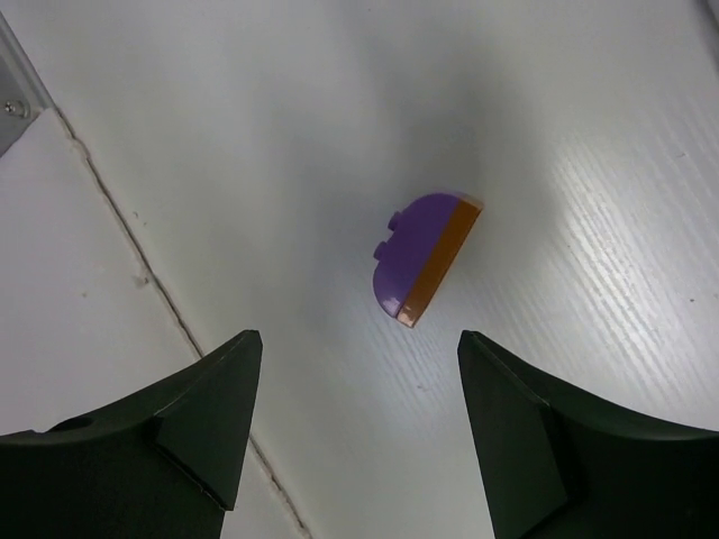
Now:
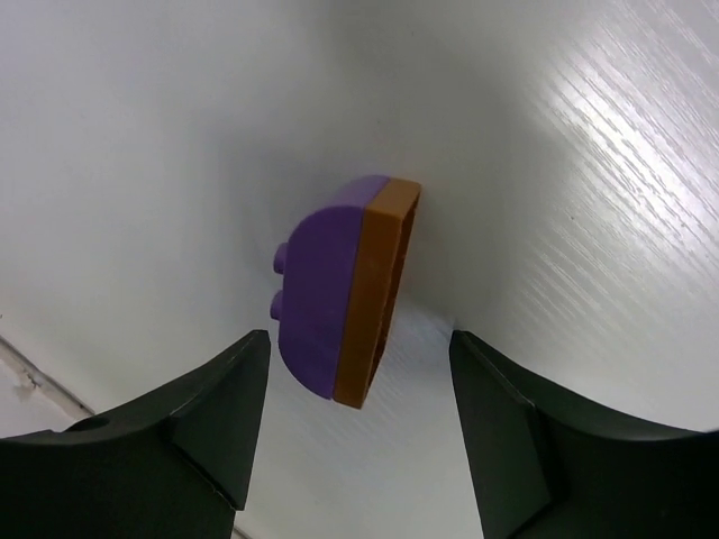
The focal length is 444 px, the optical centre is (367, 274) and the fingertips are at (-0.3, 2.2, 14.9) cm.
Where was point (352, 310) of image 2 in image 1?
[431, 259]
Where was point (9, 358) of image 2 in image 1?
[136, 252]
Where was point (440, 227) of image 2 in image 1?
[490, 232]
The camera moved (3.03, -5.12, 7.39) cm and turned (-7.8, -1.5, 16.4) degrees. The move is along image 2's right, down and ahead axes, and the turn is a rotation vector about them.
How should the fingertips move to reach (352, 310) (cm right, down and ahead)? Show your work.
Same point in image 1: (431, 259)
Lens distortion: small
Corrected for the turn = (431, 259) rotated by (7.8, 1.5, -16.4) degrees = (428, 179)
Disparity in y = 179 - 310 = -131 px
Pixels from centre = 179 - 274 = -95 px
Depth = (focal length * move down - pixels from centre * move ahead) / disparity = (444 * (-5.12) - (-95) * 7.39) / (-131) = (-2273.28 - (-702.05)) / (-131) = -1571.23 / (-131) = 12.0 cm
Right of the camera = (x - centre x) * depth / focal length = (352 - 367) * 12.0 / 444 = -0.4 cm
Down from the camera = (y - centre y) * depth / focal length = (310 - 274) * 12.0 / 444 = 1.0 cm
Offset = (right, down, depth) - fingertips = (-0.4, 1.0, 12.0) - (-0.3, 2.2, 14.9) = (-0.1, -1.2, -2.9) cm
Between the fingers? no
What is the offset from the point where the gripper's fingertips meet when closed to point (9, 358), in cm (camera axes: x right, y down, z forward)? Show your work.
Same point in image 1: (136, 252)
Lens distortion: small
Corrected for the turn = (136, 252) rotated by (7.8, 1.5, -16.4) degrees = (144, 257)
Disparity in x = 144 - 9 = 135 px
Pixels from centre = 144 - 367 = -223 px
Depth = (focal length * move right - pixels from centre * move ahead) / disparity = (444 * 3.03 - (-223) * 7.39) / 135 = (1345.32 - (-1647.97)) / 135 = 2993.29 / 135 = 22.2 cm
Right of the camera ≈ -18.2 cm
Down from the camera ≈ 4.3 cm
Offset = (right, down, depth) - fingertips = (-18.2, 4.3, 22.2) - (-0.3, 2.2, 14.9) = (-17.9, 2.1, 7.3) cm
Between the fingers? no
